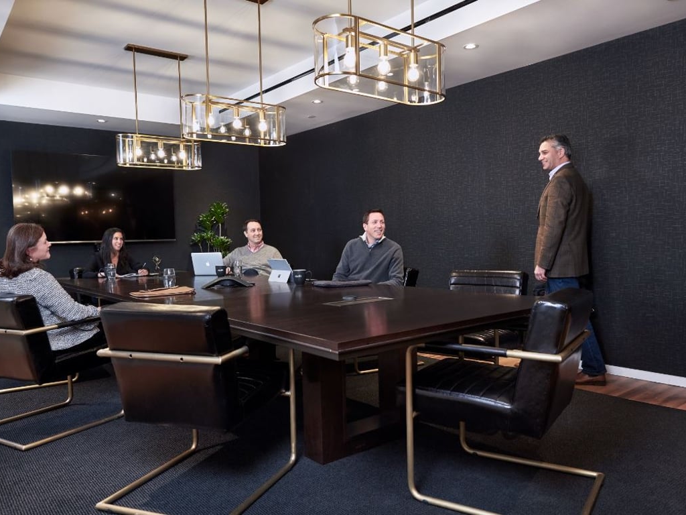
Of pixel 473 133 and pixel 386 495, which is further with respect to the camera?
pixel 473 133

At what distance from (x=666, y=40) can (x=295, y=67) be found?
3334 mm

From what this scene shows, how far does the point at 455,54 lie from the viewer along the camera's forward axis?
4.33m

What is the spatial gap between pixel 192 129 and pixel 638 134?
323 cm

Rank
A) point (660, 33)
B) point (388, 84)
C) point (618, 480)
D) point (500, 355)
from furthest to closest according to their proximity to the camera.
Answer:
point (660, 33) > point (388, 84) > point (618, 480) > point (500, 355)

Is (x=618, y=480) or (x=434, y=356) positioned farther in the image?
(x=434, y=356)

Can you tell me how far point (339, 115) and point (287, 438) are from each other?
14.4ft

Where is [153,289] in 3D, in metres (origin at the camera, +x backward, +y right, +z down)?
(-3.61, -1.26, 0.21)

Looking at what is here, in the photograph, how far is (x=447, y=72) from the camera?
188 inches

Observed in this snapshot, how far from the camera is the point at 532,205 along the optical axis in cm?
459

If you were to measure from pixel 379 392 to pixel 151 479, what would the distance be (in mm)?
1182

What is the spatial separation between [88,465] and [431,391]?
1.68 metres

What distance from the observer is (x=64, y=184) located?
6.50 m

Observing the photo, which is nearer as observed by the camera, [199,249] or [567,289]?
[567,289]

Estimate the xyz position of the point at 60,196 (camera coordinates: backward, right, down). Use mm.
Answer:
(-6489, -3371, -724)

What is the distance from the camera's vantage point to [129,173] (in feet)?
22.9

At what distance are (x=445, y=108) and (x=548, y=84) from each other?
1.10 metres

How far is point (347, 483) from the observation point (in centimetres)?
231

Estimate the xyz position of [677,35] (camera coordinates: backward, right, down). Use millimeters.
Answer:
(-3684, 2274, -1509)

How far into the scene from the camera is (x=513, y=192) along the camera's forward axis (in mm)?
4723

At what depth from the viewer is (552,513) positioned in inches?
79.8

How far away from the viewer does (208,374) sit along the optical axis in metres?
1.92

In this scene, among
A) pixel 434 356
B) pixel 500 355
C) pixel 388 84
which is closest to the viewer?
pixel 500 355
